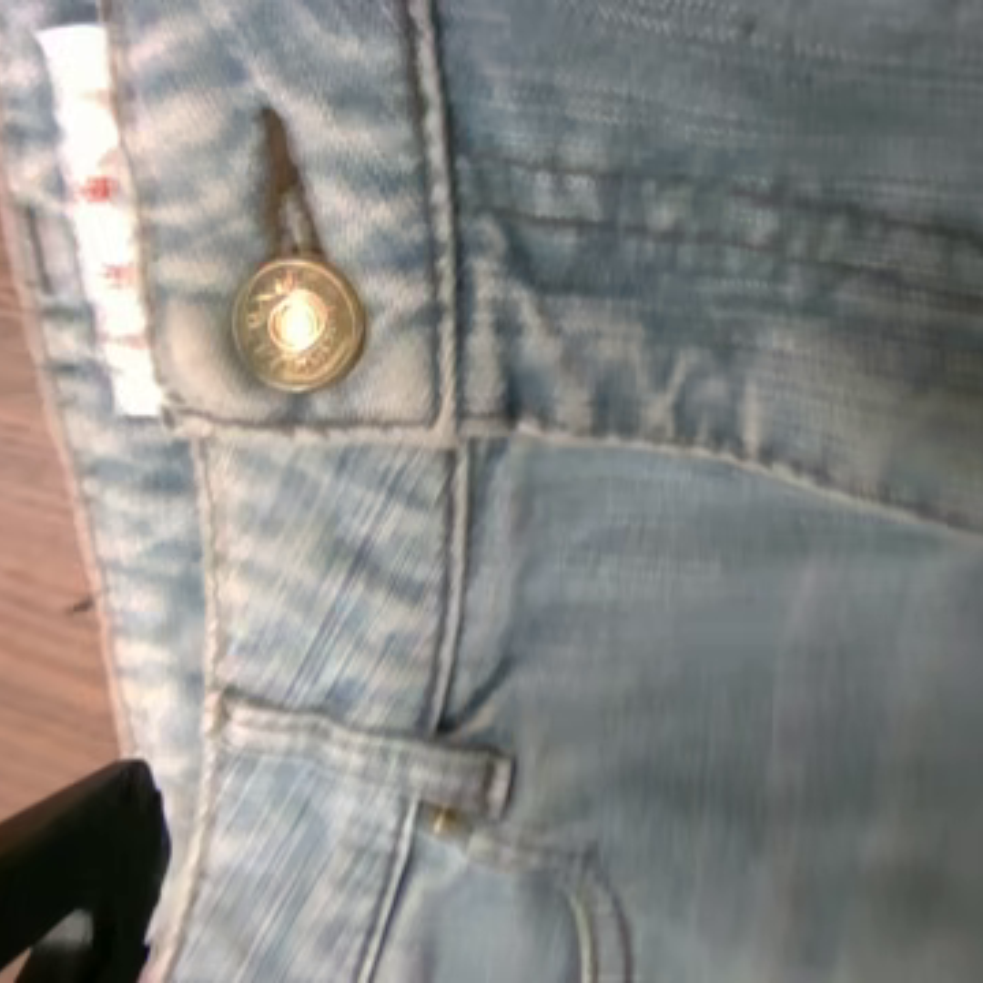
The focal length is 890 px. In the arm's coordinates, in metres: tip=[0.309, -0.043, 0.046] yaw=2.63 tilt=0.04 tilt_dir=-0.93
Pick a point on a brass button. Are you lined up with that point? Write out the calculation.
Brass button: at (298, 304)
Where the gripper would land: (608, 553)
Error right in the image ≈ -0.046 m
Error up in the image ≈ 0.041 m
Image right, in the arm's axes = (cos(yaw), sin(yaw)) = (cos(2.63), sin(2.63)) = (-0.872, 0.490)
Image up, in the arm's axes = (-sin(yaw), cos(yaw)) = (-0.490, -0.872)
Move = error right · image right + error up · image up = -0.046 · (-0.872, 0.490) + 0.041 · (-0.490, -0.872) = (0.020, -0.058) m
Goal = tip + move = (0.309, -0.043) + (0.020, -0.058) = (0.329, -0.101) m
Length of the move = √(0.020² + (-0.058)²) = 0.061 m
Lined up (within 0.02 m)? 0.061 ≥ 0.02, so no
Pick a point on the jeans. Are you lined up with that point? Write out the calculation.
Jeans: at (875, 465)
Where the gripper would land: (608, 553)
Error right in the image ≈ 0.041 m
Error up in the image ≈ 0.017 m
Image right, in the arm's axes = (cos(yaw), sin(yaw)) = (cos(2.63), sin(2.63)) = (-0.872, 0.490)
Image up, in the arm's axes = (-sin(yaw), cos(yaw)) = (-0.490, -0.872)
Move = error right · image right + error up · image up = 0.041 · (-0.872, 0.490) + 0.017 · (-0.490, -0.872) = (-0.044, 0.005) m
Goal = tip + move = (0.309, -0.043) + (-0.044, 0.005) = (0.265, -0.038) m
Length of the move = √((-0.044)² + 0.005²) = 0.044 m
Lined up (within 0.02 m)? 0.044 ≥ 0.02, so no
